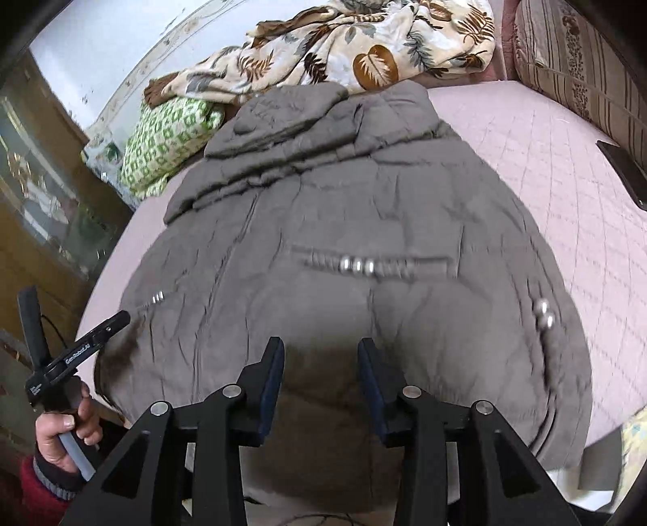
<question>In this image, is the spot at 145,385 over 460mm away from the camera?</question>
<answer>no</answer>
<question>Find the difference in distance from the camera, the spot at 267,105 versus the spot at 365,263. No need to be exact. Tell me briefly.</question>
<answer>Around 190mm deeper.</answer>
<question>Estimate how far from the lens the spot at 465,331 is. No need to be exact. Tell me briefly.</question>
<answer>Roughly 112mm.</answer>
<question>So how far away from us is the spot at 286,419 in this picture? No need to be exact. Tell me briefly.</question>
<answer>130mm.</answer>
